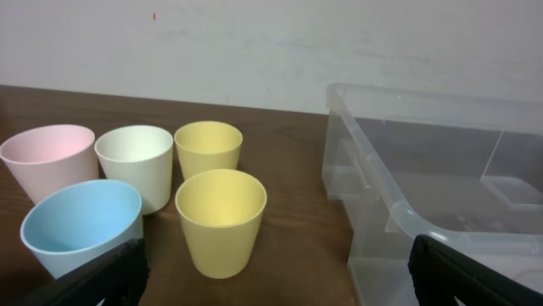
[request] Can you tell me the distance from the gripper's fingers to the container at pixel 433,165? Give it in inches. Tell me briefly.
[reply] My estimate: 17.2 inches.
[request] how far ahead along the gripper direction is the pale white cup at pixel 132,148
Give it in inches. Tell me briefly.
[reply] 8.8 inches or so.
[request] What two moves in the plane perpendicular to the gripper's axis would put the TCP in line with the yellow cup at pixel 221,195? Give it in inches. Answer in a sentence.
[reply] To line the gripper up with the yellow cup at pixel 221,195 in its own frame, it should move 2.0 inches to the left and 3.3 inches down.
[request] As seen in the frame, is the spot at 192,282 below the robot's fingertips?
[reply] Yes.
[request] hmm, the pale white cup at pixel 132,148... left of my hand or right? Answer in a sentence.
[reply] That's left.
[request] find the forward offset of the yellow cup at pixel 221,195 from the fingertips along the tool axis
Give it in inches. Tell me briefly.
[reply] Approximately 6.1 inches.
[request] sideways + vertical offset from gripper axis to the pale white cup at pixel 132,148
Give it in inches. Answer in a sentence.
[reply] Go 6.5 inches to the left and 2.6 inches down.
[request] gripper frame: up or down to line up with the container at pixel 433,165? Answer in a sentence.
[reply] In the gripper's own frame, the vertical direction toward the container at pixel 433,165 is down.
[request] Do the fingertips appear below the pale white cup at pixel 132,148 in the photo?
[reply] Yes.
